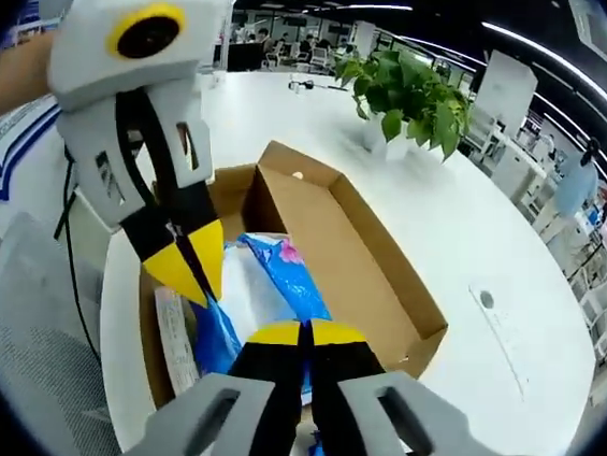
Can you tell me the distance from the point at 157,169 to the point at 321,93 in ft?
3.60

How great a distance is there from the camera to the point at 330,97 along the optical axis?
93.9 cm

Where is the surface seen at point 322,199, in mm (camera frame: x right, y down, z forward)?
(30, -45, 351)

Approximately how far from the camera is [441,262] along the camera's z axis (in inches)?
13.72

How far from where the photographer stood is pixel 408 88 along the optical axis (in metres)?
0.38

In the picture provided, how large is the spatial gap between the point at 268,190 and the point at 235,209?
0.10 m

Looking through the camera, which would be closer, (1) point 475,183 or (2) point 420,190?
(2) point 420,190

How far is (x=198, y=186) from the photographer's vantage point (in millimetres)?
109

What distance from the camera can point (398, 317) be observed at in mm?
242

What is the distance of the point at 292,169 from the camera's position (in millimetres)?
336

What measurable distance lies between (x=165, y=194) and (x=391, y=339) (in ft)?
0.77

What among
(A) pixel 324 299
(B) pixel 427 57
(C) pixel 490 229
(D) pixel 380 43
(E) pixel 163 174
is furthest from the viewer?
(D) pixel 380 43

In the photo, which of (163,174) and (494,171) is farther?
(494,171)

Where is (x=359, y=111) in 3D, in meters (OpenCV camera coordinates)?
(0.171, -0.356, 0.613)

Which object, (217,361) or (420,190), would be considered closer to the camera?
(217,361)

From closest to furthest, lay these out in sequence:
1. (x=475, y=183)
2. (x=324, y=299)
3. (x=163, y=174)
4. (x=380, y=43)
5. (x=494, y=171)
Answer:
(x=163, y=174)
(x=324, y=299)
(x=475, y=183)
(x=494, y=171)
(x=380, y=43)

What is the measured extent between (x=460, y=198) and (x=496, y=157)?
9.406 ft

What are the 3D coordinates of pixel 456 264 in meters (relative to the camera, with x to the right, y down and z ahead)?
(0.284, 0.070, 0.350)

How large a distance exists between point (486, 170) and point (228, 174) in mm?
3385

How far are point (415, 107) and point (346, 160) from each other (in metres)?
0.21

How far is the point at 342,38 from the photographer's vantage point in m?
4.47

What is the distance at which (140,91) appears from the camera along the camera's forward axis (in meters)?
0.07

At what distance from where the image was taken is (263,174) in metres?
0.29
